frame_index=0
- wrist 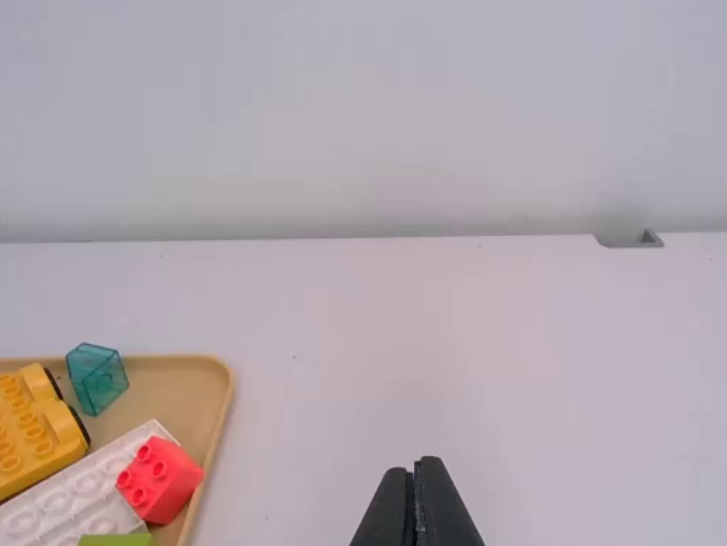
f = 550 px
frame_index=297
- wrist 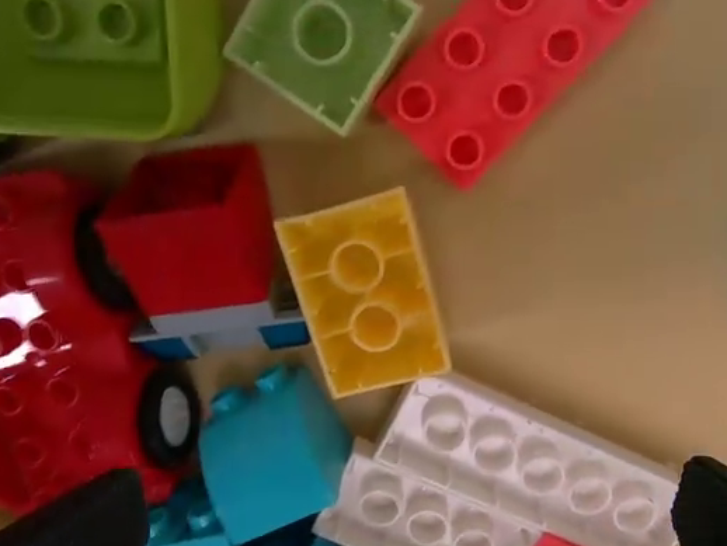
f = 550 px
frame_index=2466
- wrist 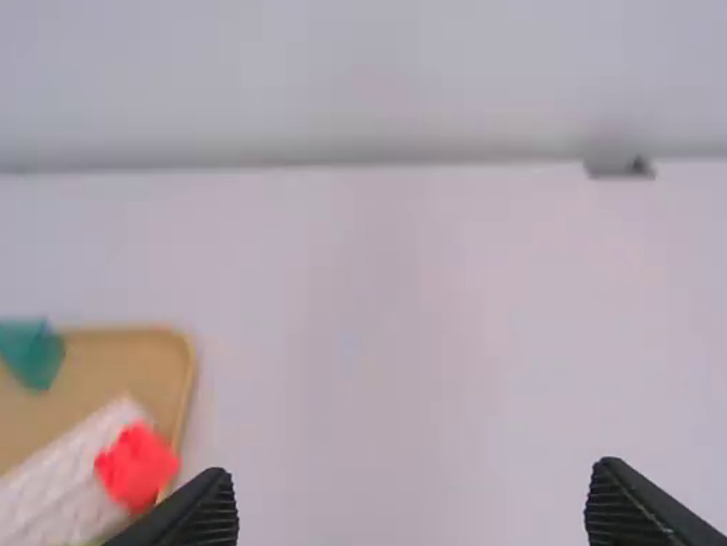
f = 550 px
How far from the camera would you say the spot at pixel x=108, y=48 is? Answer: Approx. 0.475 metres.
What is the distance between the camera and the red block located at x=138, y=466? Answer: Approx. 0.286 metres.
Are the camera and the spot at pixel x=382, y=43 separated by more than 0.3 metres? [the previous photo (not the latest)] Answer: No.
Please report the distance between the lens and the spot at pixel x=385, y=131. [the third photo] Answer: Approx. 0.527 metres.
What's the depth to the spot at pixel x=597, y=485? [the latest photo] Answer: Approx. 0.087 metres.
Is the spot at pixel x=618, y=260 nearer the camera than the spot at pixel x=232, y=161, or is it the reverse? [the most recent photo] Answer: The spot at pixel x=618, y=260.
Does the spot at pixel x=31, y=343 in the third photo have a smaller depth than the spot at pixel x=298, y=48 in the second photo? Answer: No.
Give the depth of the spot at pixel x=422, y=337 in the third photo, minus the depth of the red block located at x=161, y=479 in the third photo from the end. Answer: 0.083 metres.
